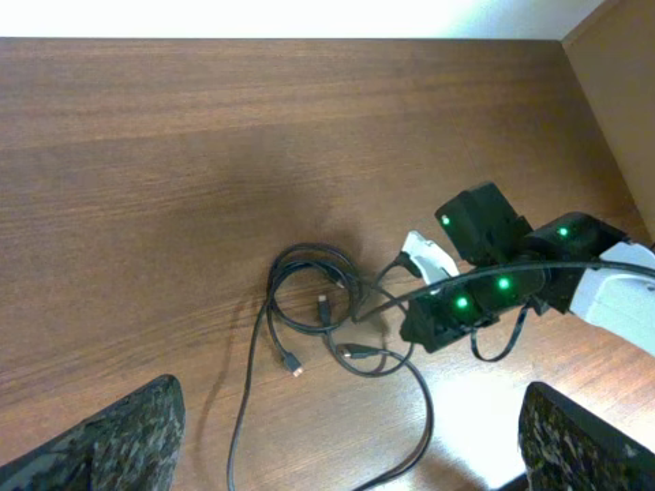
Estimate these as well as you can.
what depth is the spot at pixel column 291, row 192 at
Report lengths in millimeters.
Its depth is about 624 millimeters.

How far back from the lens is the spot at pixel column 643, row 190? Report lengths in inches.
Looks like 34 inches.

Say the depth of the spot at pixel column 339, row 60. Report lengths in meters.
About 0.73 meters.

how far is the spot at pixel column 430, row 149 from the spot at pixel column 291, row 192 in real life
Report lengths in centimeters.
Roughly 26 centimeters in a straight line.

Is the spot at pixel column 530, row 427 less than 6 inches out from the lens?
Yes

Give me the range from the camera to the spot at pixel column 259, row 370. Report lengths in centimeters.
54 centimeters from the camera.

